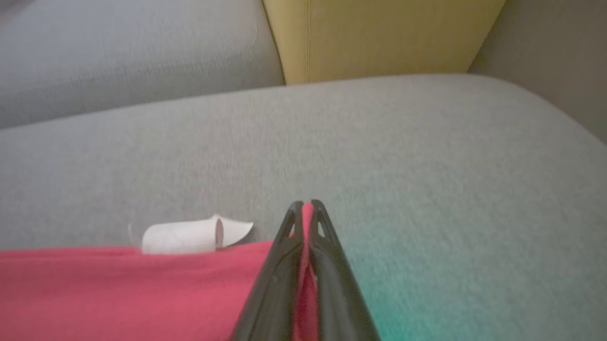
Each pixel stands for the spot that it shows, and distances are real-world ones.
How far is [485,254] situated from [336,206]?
0.086 metres

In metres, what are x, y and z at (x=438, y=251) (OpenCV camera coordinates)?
(0.074, 0.034, 0.127)

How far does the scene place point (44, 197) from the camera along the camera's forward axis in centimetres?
14.7

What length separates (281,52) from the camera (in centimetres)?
38.6

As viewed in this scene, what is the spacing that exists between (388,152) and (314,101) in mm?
88

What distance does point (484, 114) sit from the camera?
0.208 m

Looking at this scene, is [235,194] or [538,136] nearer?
[235,194]

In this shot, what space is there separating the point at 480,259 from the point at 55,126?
34.7 centimetres

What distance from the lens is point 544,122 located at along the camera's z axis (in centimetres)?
20.8

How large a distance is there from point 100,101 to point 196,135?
10.71 inches

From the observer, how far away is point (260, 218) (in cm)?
13.6

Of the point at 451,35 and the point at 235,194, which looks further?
the point at 451,35

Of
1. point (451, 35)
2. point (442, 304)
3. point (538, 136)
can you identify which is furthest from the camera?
point (451, 35)

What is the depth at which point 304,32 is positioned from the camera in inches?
11.85

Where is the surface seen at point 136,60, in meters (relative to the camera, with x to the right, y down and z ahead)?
(-0.240, -0.186, 0.327)

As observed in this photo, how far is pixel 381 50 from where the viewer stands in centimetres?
31.3

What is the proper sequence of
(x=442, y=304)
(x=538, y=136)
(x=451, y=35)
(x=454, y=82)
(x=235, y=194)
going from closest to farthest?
(x=442, y=304) → (x=235, y=194) → (x=538, y=136) → (x=454, y=82) → (x=451, y=35)

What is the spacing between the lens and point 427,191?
0.494ft

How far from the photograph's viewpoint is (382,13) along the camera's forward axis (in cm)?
27.6

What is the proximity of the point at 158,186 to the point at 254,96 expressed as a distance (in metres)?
0.129

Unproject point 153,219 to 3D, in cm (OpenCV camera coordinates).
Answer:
(-8.8, 1.7, 13.6)

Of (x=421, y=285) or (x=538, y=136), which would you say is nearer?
(x=421, y=285)

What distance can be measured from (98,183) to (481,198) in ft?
0.828
